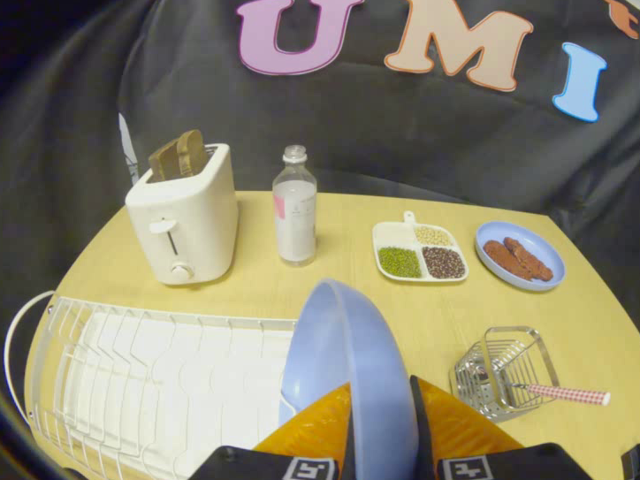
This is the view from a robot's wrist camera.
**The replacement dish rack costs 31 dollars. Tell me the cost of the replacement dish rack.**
The replacement dish rack costs 31 dollars.

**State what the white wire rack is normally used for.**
drying dishes

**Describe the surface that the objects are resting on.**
The objects are on a light yellow, wood-toned tabletop.

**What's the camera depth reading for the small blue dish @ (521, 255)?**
0.470 metres

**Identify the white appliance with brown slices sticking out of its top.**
It is a toaster.

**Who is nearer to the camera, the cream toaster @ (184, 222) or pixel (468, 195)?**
the cream toaster @ (184, 222)

